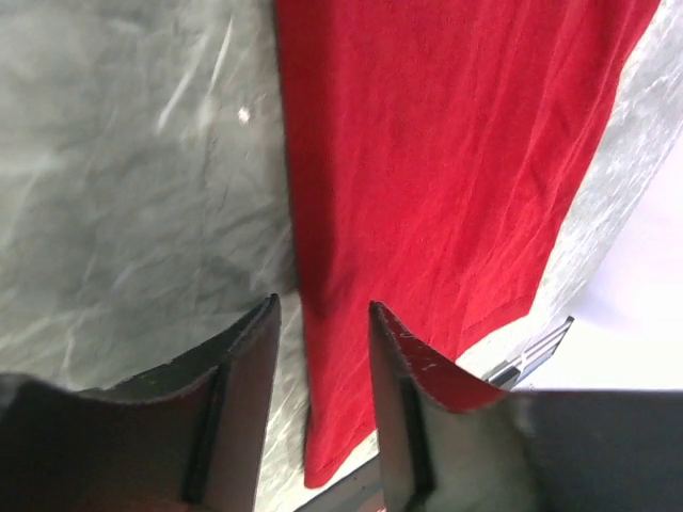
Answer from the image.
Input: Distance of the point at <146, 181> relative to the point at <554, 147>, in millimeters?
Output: About 216 mm
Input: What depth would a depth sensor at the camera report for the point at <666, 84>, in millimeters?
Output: About 347 mm
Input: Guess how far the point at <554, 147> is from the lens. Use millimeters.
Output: About 231 mm
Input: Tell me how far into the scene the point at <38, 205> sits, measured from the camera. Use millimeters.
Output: About 88 mm
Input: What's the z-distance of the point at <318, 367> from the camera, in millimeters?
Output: About 185 mm
